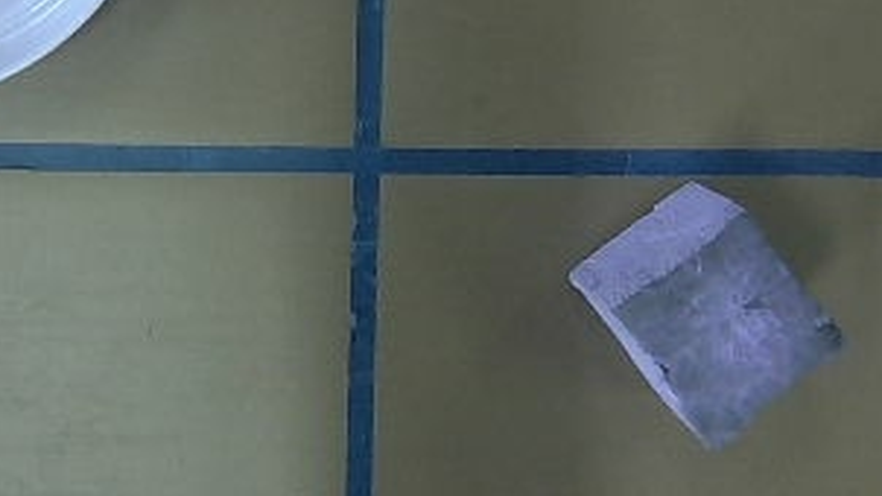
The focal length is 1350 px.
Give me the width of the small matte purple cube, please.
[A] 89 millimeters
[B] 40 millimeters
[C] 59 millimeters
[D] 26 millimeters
[C] 59 millimeters
